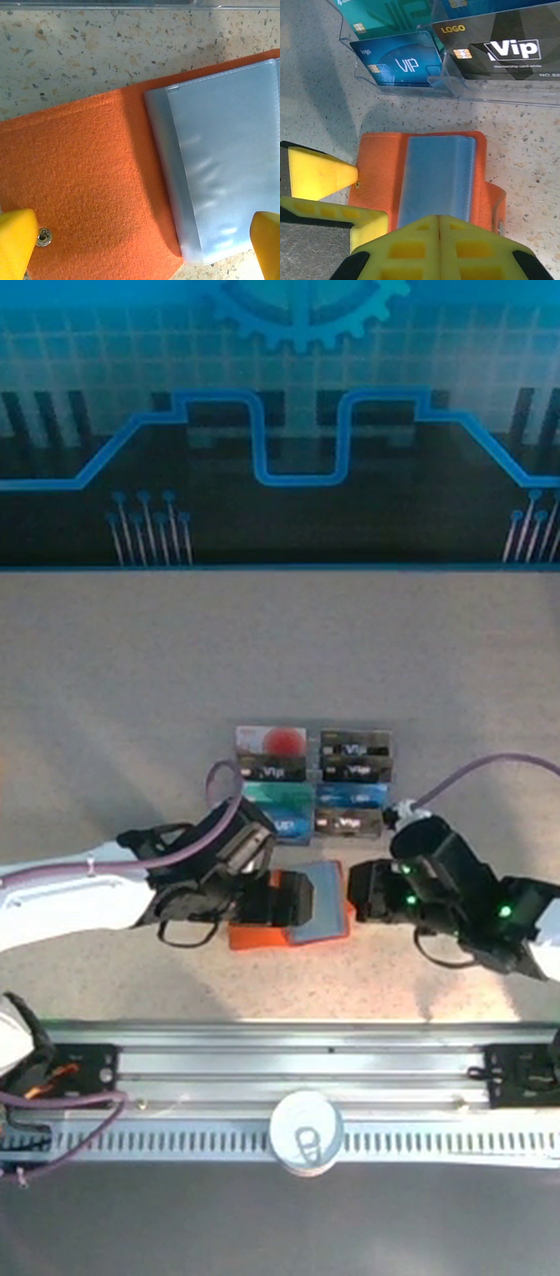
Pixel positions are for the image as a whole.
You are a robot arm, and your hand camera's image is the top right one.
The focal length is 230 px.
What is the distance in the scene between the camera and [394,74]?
19.6cm

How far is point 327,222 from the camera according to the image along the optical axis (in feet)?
0.356

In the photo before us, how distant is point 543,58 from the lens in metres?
0.121

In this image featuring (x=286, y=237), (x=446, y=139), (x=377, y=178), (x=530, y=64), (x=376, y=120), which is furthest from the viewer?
(x=376, y=120)

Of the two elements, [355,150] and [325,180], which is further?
[355,150]

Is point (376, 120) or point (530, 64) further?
point (376, 120)

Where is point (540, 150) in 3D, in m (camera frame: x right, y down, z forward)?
(0.074, 0.006, 0.136)

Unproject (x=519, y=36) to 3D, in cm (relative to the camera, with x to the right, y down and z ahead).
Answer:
(5.1, -5.4, 11.5)

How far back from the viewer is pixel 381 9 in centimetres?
16.1

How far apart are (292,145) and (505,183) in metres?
0.179

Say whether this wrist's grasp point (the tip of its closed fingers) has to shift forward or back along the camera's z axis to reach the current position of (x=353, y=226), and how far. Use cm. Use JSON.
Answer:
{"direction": "forward", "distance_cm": 2.0}

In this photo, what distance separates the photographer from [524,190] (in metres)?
0.138

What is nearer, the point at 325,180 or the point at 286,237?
the point at 286,237

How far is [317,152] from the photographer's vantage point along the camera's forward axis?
0.220 m

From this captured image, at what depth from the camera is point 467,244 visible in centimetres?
7.0

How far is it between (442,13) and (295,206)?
0.442 feet

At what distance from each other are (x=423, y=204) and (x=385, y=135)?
0.257ft

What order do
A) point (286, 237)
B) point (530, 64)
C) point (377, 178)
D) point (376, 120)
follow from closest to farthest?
point (286, 237) < point (530, 64) < point (377, 178) < point (376, 120)

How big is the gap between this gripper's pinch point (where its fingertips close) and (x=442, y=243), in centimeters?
2.6

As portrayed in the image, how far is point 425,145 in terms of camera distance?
6.51 inches

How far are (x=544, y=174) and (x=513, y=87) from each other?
61 millimetres

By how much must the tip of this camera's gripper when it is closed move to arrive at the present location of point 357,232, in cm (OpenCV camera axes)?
(-3.8, 0.9, 1.9)

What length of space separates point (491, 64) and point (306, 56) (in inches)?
12.32

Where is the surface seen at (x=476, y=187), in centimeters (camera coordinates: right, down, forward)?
(3.6, 3.0, 14.2)

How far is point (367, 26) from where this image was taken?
0.182 meters

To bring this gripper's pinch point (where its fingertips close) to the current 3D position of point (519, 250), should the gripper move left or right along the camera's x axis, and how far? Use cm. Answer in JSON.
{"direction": "right", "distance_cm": 2.0}

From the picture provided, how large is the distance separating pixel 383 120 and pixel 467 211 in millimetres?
126
